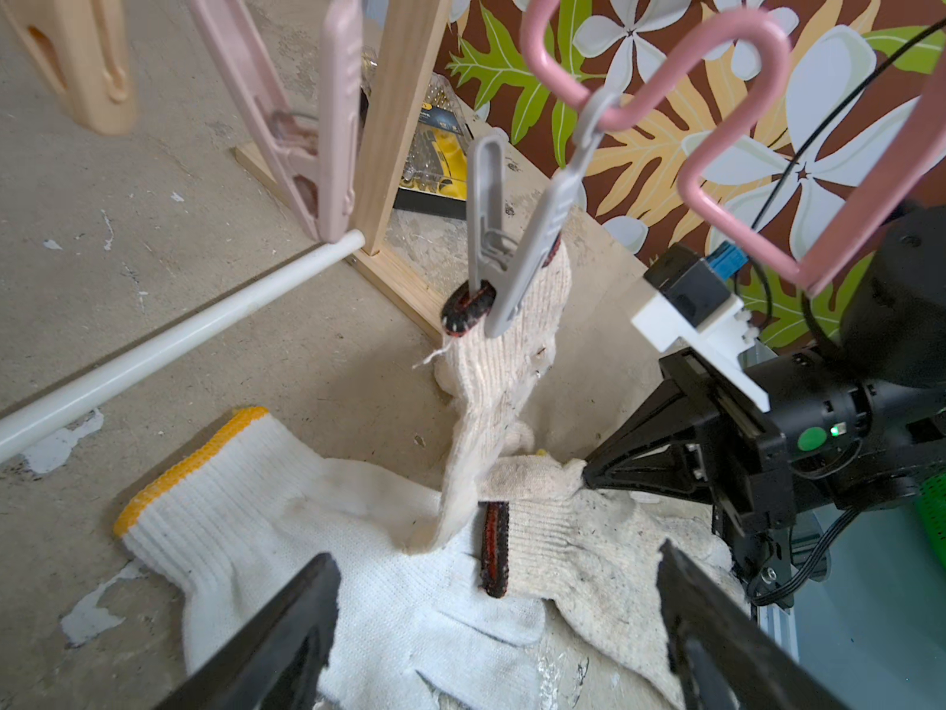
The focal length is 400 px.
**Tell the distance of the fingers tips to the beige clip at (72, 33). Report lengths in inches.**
I'd put it at 5.2 inches.

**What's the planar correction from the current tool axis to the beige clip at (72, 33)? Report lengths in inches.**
Shift 3.1 inches left and 4.1 inches up.

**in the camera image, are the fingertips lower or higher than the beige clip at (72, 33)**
In the camera image, the fingertips appear lower than the beige clip at (72, 33).

